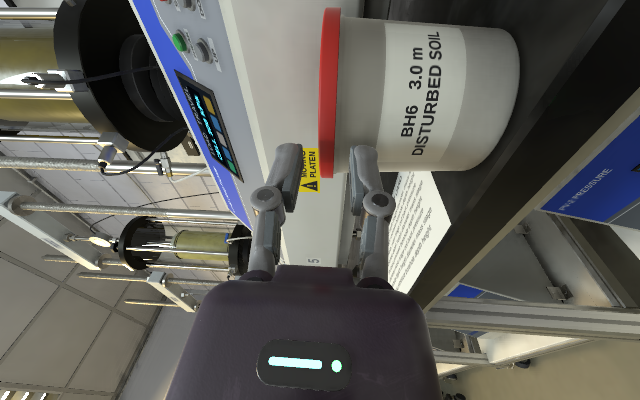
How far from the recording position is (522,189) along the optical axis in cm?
14.5

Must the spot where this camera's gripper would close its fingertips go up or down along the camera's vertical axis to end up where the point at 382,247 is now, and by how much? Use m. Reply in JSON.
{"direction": "down", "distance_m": 0.031}

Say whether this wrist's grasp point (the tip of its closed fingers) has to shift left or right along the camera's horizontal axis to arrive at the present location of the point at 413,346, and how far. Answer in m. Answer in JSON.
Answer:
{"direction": "right", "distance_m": 0.017}

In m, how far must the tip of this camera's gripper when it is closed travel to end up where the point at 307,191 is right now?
0.194

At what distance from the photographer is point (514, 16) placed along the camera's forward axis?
4.96 inches

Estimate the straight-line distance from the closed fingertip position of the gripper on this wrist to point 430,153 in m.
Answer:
0.066

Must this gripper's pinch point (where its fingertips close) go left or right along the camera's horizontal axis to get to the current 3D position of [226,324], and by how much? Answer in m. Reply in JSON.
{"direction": "left", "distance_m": 0.024}

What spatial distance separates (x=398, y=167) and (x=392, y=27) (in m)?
0.076

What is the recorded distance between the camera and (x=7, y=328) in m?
1.526

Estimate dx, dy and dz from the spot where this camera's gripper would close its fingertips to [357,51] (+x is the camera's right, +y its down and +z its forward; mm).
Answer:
(16, -59, 0)

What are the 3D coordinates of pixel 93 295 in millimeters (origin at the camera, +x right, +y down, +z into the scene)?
(-1964, 828, 2076)

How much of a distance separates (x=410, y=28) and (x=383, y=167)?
0.075 meters

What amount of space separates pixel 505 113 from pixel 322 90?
9.5 cm

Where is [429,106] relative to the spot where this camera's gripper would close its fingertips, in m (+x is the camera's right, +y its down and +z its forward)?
(0.053, -0.033, 0.003)

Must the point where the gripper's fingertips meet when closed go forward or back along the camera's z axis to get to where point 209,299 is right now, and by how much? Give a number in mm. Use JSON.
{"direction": "back", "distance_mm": 61}

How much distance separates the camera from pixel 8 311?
1.528 meters

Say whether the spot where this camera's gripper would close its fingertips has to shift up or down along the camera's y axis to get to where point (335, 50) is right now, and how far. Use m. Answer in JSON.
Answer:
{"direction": "up", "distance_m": 0.057}

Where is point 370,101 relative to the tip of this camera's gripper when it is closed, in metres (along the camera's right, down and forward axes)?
(0.023, -0.035, 0.003)

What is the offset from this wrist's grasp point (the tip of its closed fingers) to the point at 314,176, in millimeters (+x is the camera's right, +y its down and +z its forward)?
(-9, -14, 172)

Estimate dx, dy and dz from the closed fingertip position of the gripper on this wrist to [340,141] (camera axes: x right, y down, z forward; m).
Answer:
(0.009, -0.018, 0.014)
